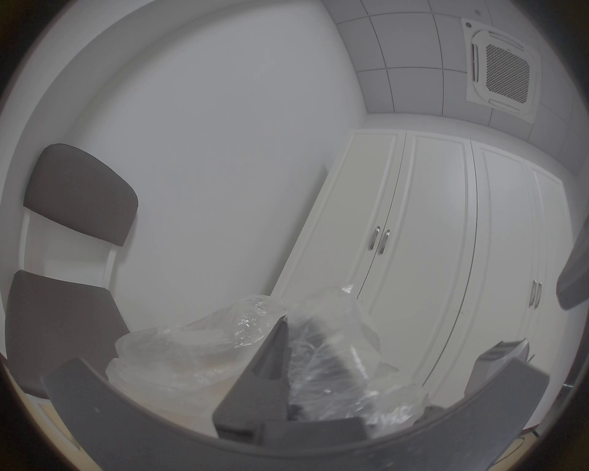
far object the spot at (263, 263) vs the spot at (267, 148): the spot at (263, 263)
the spot at (176, 164) z distance from camera: 0.478m
point-to-point distance the spot at (371, 216)–the spot at (263, 263): 0.688m
distance from camera to the spot at (417, 168): 0.636m
the spot at (271, 180) depth estimate: 0.864m
distance from camera to the spot at (261, 276): 1.020m
camera depth of the spot at (371, 216): 0.688m
Euclidean distance the spot at (271, 180) to the spot at (261, 276): 0.606m
